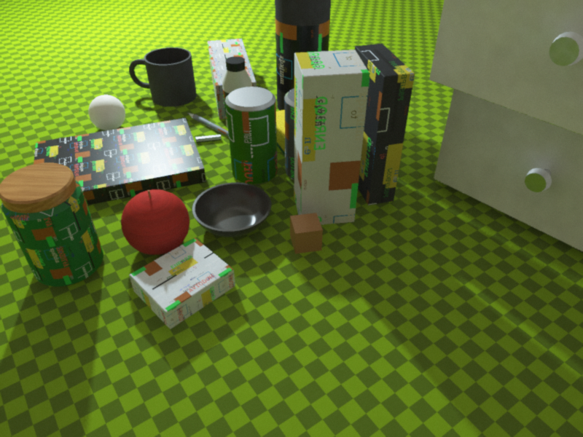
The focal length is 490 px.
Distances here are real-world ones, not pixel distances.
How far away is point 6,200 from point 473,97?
524 mm

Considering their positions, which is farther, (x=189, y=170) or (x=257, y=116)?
(x=189, y=170)

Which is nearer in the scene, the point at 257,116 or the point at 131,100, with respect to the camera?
the point at 257,116

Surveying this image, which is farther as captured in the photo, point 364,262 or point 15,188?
point 364,262

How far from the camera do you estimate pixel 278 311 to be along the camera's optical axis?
1.702 ft

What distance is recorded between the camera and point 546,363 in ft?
1.539

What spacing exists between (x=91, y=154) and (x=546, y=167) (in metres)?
0.606

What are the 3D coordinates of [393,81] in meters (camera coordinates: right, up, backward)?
(0.115, 0.154, -0.547)

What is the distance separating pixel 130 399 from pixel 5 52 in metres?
0.963

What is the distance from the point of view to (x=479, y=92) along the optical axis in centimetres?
51.2

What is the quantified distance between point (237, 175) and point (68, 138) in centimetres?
27.9

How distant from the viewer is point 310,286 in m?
0.546

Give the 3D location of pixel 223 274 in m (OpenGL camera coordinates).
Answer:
(-0.073, -0.060, -0.523)

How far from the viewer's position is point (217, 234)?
0.587m

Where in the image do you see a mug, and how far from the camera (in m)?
(167,77), 0.843 m

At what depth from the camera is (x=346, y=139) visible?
549 mm

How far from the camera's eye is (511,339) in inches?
19.31

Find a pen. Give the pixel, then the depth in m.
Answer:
[210, 124], 0.813 m

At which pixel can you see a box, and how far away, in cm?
(329,132), 54.1 cm

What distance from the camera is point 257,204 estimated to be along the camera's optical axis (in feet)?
2.103
